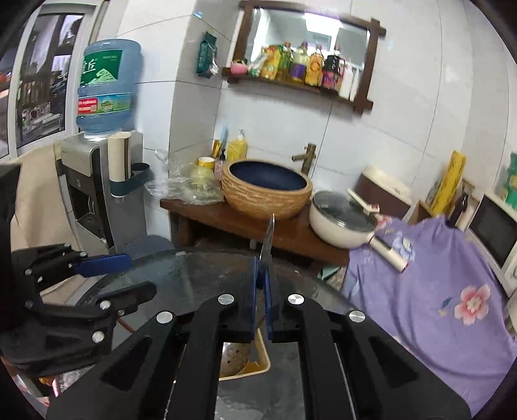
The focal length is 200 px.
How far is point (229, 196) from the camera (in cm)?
77.0
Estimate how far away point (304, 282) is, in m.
0.543
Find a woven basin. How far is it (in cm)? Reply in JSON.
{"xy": [259, 188], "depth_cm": 68.5}
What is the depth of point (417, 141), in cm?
79.3
